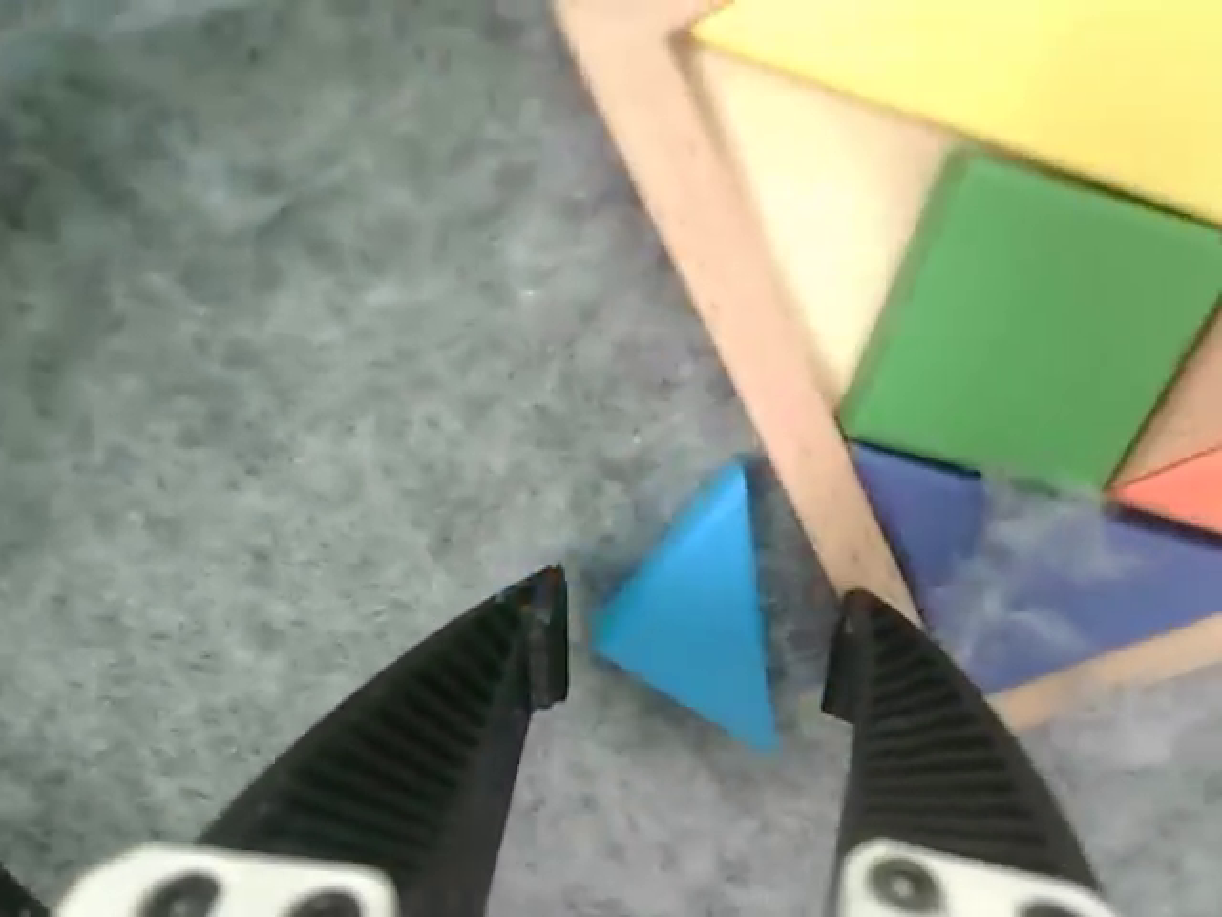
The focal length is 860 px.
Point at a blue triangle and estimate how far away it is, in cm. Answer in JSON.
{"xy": [680, 625], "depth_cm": 12.3}
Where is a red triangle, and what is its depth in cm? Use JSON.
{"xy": [1180, 491], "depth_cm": 11.1}
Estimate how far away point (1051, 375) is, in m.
0.105
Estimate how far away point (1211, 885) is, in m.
0.157
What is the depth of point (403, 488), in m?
0.121
